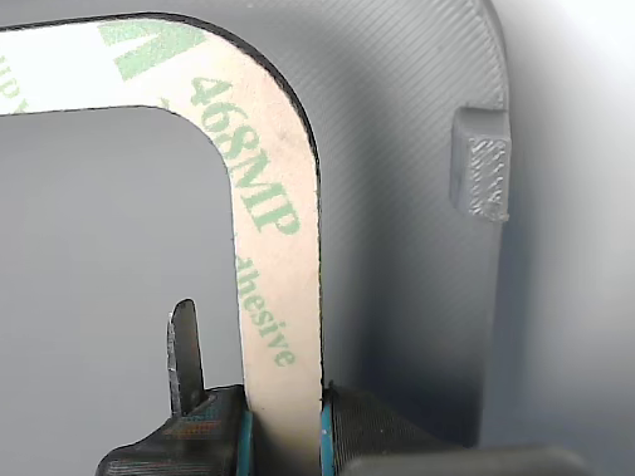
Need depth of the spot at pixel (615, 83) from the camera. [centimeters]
17.9 centimeters
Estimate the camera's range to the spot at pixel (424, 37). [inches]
5.1 inches
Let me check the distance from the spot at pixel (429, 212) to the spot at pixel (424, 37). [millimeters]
30 millimeters
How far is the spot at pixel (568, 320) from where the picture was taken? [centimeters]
20.0 centimeters
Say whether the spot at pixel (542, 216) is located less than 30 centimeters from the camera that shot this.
yes
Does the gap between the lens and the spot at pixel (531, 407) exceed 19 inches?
no
